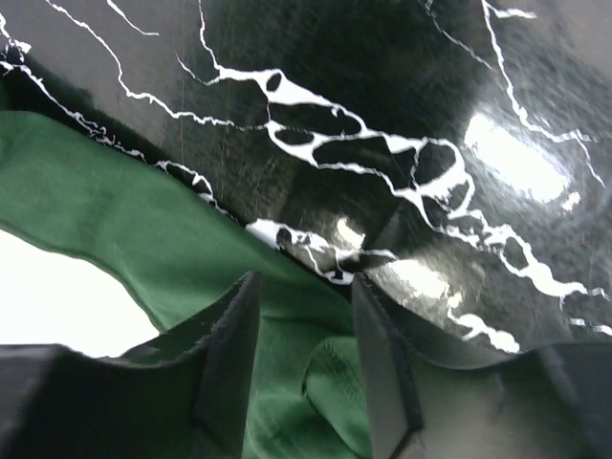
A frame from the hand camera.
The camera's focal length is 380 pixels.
pixel (394,216) compared to pixel (230,360), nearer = Pixel (230,360).
pixel (230,360) to pixel (286,432) straight line = 10 cm.
pixel (348,404) depth value = 16 cm.
